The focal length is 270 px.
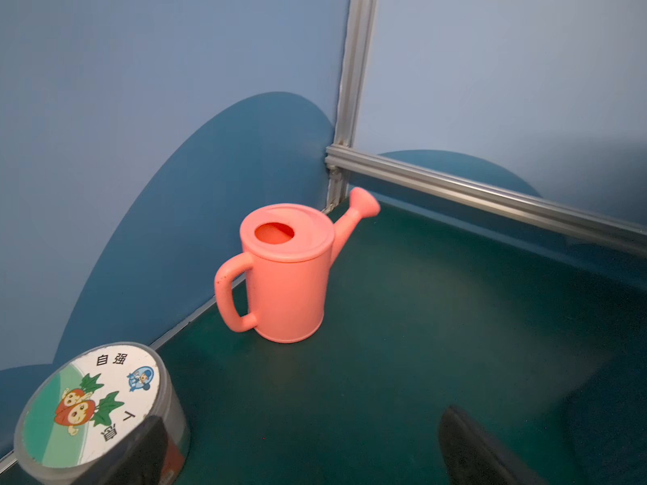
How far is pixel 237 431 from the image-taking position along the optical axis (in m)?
0.221

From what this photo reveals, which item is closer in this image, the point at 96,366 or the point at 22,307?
the point at 96,366

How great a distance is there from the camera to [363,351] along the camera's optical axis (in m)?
0.301

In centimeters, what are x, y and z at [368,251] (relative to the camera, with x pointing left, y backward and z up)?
(-6.9, -44.4, -1.7)

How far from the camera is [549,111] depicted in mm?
419

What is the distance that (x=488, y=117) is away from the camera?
0.453m

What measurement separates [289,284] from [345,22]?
427 millimetres

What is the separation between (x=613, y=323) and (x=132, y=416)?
551 mm

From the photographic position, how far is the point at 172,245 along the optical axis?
294mm

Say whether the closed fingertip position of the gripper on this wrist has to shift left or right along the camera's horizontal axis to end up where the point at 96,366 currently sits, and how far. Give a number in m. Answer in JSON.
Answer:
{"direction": "left", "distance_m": 0.145}

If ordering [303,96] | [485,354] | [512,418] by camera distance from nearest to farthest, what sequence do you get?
[512,418], [485,354], [303,96]

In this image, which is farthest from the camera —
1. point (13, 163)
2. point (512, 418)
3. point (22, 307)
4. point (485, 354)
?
point (485, 354)

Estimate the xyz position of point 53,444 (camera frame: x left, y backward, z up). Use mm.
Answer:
(150, -128, -104)

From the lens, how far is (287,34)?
363 mm

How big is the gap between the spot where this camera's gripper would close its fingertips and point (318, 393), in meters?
0.187

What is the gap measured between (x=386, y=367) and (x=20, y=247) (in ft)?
1.088

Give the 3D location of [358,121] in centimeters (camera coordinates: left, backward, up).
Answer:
(-6.4, -55.2, 21.3)

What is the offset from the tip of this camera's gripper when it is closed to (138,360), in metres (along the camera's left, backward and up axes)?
(0.120, -0.084, -0.018)

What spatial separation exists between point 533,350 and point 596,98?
308mm

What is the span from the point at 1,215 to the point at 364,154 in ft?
1.604

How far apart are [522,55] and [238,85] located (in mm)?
376

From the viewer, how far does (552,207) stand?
1.402 feet

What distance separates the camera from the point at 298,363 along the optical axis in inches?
11.01

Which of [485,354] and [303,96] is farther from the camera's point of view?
[303,96]

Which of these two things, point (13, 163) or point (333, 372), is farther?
point (333, 372)

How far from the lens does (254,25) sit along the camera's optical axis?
0.311 meters

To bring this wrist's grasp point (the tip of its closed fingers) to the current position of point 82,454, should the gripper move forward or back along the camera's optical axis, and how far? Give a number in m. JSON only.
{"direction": "forward", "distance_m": 0.039}
